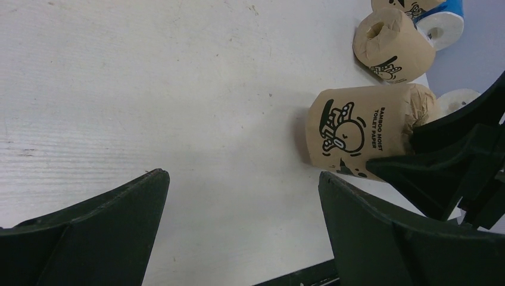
Input: What's the real length of the tan paper towel roll located at column 393, row 50, longest dimension?
Output: 14.9 centimetres.
Input: What is the distance between the camera and the tan paper towel roll located at column 393, row 50?
Output: 43.6 centimetres.
Input: Estimate depth: the blue-and-white plastic-wrapped paper towel roll located at column 440, row 23.
Output: 61.5 centimetres.
